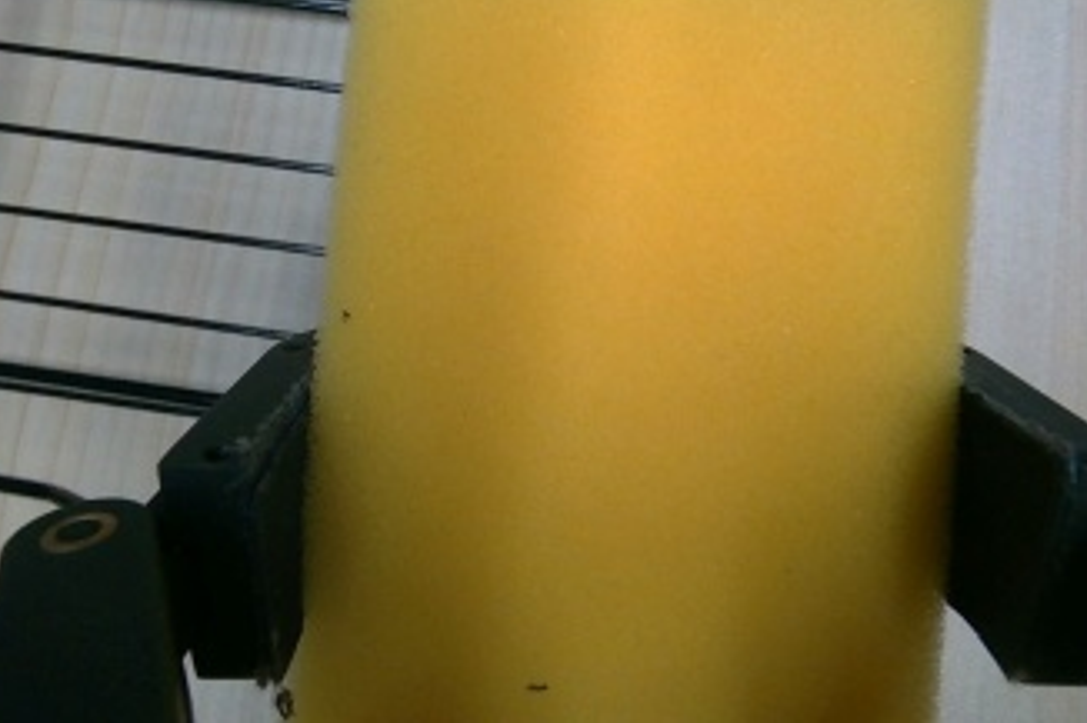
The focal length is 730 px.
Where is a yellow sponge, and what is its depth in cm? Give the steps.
Pixel: (641, 328)
Opposite edges: (328, 313), (957, 358)
Apparent size = √((957 - 328)² + (358 - 313)²) = 631 px
True size ≈ 6.6 cm
Depth = focal length · true size / apparent size = 730 · 6.6 / 631 = 7.6 cm
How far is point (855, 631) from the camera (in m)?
0.074
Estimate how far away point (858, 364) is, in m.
0.073
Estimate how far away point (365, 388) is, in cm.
7.2
